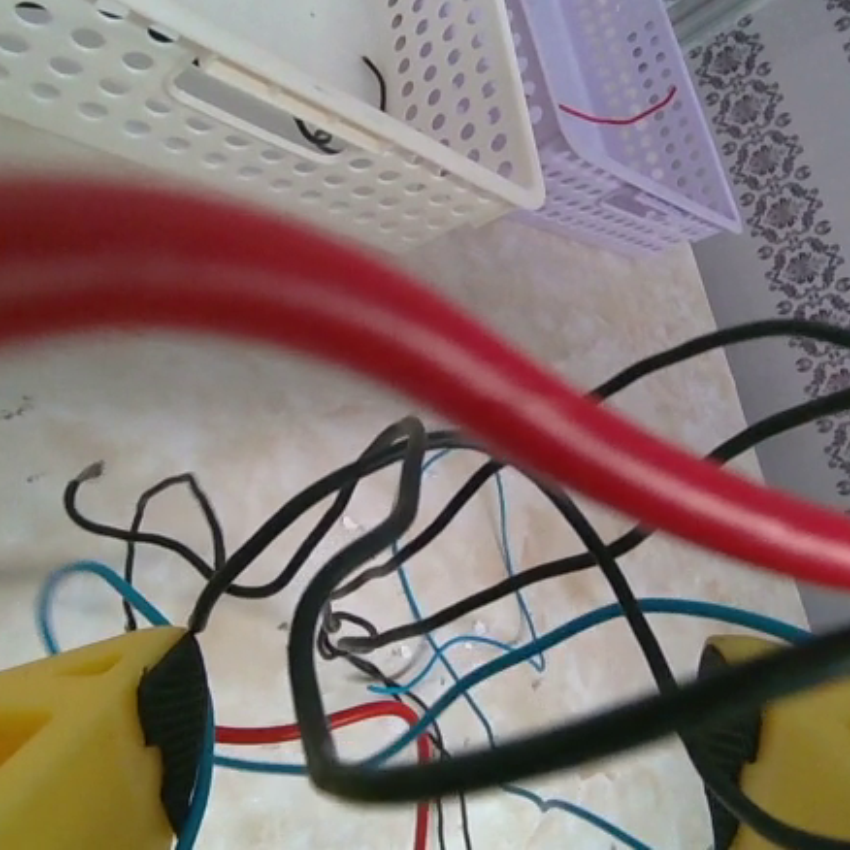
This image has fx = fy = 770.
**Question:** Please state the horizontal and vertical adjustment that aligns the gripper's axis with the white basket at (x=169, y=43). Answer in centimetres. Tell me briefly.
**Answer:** Move 8 cm left and 7 cm up.

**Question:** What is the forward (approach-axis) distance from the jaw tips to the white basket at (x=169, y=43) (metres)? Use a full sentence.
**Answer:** The approach depth from the fingertips to the white basket at (x=169, y=43) is about 0.16 m.

